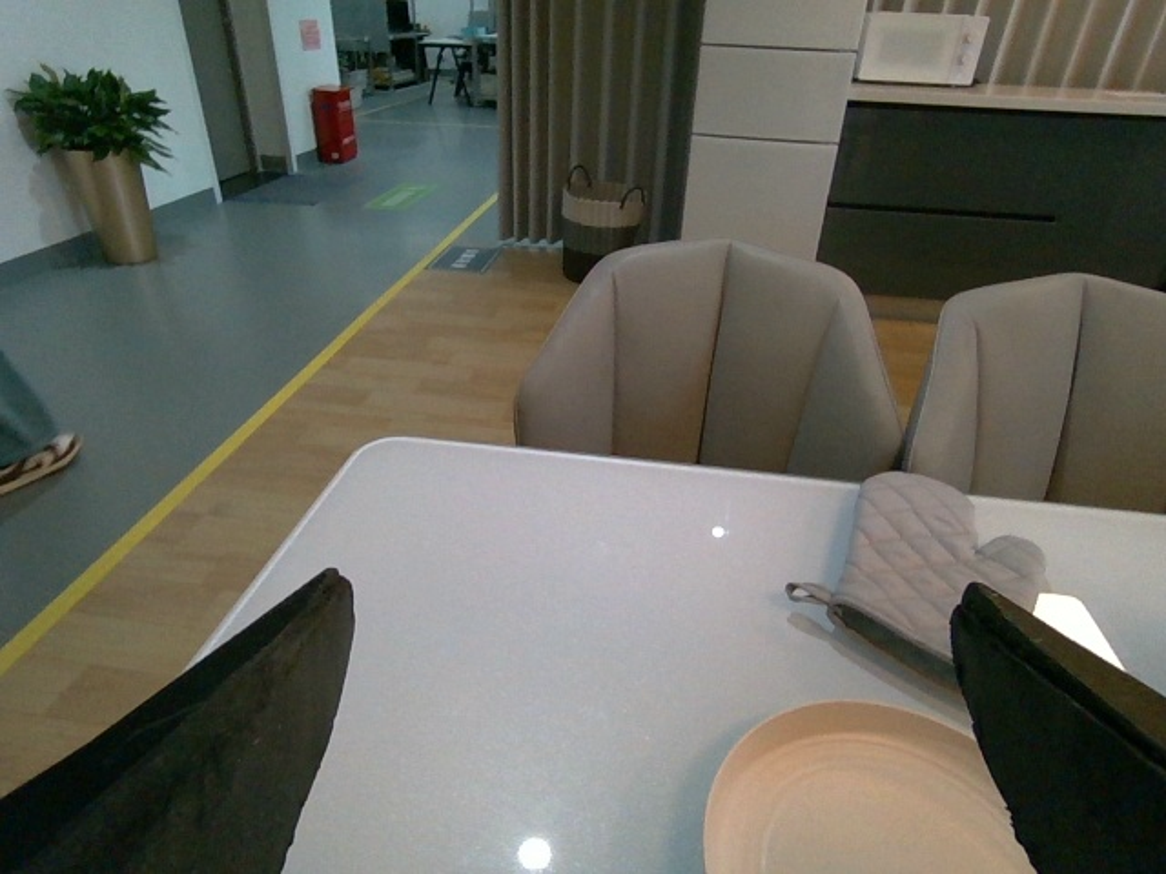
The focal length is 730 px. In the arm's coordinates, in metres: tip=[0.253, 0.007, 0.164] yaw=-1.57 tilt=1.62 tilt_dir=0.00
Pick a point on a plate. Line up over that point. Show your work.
Plate: pixel (835, 787)
Going straight down, the gripper lands: below the image
Offset right in the image ≈ 0.161 m
Offset up in the image ≈ 0.222 m
Image right, in the arm's axes = (cos(yaw), sin(yaw)) = (cos(-1.57), sin(-1.57)) = (0.001, -1.000)
Image up, in the arm's axes = (-sin(yaw), cos(yaw)) = (1.000, 0.001)
Move = offset right · image right + offset up · image up = 0.161 · (0.001, -1.000) + 0.222 · (1.000, 0.001) = (0.222, -0.161) m
Target = tip + move = (0.253, 0.007) + (0.222, -0.161) = (0.475, -0.154) m
Distance to move = √(0.222² + (-0.161)²) = 0.274 m
Lined up before moving (within 0.02 m)? 0.274 ≥ 0.02, so no
